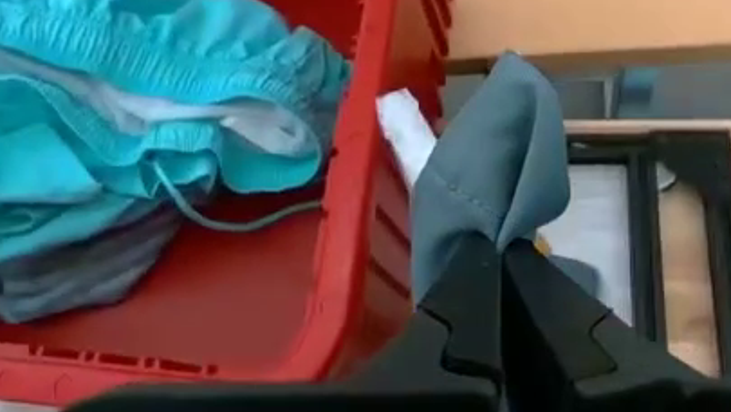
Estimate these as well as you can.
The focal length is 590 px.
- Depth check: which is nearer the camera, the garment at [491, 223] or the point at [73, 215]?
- The garment at [491, 223]
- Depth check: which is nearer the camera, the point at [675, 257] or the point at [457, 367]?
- The point at [457, 367]
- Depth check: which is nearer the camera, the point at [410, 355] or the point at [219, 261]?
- The point at [410, 355]
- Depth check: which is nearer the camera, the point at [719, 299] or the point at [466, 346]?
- The point at [466, 346]
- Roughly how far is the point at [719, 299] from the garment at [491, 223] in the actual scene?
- Approx. 36 centimetres
